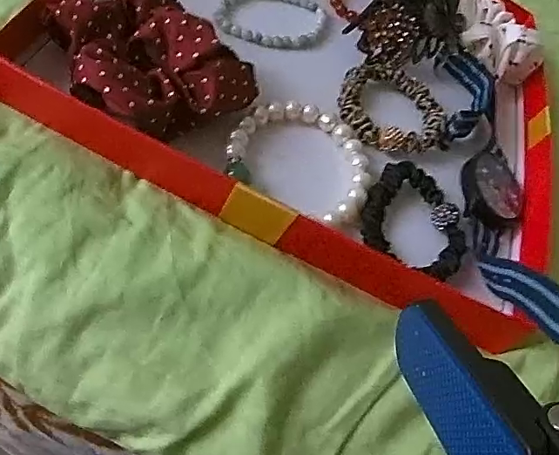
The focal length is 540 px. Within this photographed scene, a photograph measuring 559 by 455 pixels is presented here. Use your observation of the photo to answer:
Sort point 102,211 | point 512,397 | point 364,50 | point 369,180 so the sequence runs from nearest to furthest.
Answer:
point 512,397 → point 102,211 → point 369,180 → point 364,50

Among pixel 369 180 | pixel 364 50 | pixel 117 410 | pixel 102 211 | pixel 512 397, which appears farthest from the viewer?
pixel 364 50

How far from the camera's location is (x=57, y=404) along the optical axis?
7.27 inches

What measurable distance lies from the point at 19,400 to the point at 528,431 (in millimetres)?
201

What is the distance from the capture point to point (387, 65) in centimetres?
28.0

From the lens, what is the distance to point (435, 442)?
0.647 feet

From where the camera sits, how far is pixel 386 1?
0.274m

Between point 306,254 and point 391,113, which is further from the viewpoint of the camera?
point 391,113

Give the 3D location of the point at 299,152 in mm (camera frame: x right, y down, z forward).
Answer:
(9, -34, 244)

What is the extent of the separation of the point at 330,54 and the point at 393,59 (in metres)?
0.036

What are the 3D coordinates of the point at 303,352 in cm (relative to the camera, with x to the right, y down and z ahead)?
(1.0, 4.7, 19.6)

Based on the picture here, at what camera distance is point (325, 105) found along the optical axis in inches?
10.38

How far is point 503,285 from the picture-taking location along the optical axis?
21.6 cm

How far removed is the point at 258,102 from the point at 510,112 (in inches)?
6.62

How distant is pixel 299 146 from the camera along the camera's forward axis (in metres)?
0.245

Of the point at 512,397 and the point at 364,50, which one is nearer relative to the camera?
the point at 512,397

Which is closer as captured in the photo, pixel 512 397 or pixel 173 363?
pixel 512 397

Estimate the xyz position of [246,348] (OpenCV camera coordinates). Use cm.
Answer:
(-1.1, 4.4, 19.4)

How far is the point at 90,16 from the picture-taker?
21.4cm

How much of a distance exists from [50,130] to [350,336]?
6.03 inches

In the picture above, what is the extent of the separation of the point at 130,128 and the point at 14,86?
0.059m

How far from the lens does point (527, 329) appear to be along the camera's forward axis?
0.675 feet

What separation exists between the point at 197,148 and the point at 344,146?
0.227ft
